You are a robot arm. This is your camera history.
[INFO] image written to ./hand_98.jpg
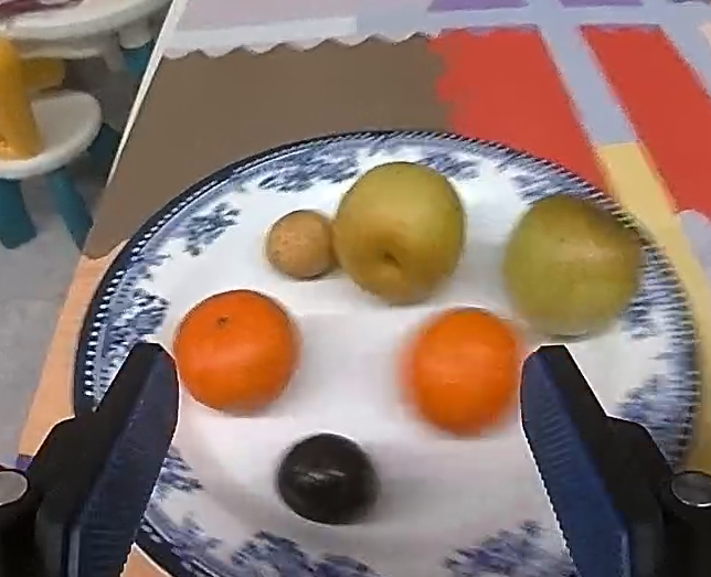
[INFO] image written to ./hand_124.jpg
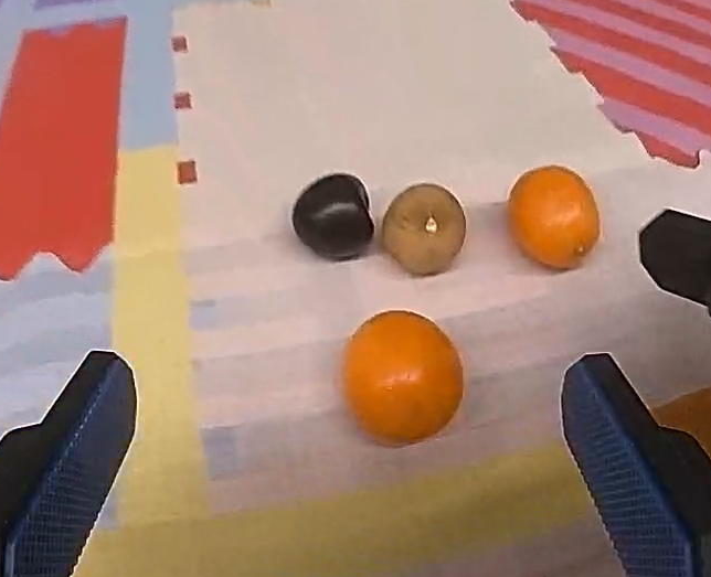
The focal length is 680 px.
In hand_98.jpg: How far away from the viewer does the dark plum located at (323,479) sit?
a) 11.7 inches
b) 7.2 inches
b
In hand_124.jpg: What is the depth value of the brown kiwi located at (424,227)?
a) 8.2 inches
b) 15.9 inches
a
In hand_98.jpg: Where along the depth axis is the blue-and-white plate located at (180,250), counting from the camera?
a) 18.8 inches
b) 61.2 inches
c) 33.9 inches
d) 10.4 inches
d
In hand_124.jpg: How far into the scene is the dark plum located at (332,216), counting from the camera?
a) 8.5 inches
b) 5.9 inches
a
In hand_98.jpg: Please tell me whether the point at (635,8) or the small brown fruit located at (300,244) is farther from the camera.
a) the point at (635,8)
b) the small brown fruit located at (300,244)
a
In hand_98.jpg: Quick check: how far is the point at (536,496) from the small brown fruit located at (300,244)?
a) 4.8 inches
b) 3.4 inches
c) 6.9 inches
a
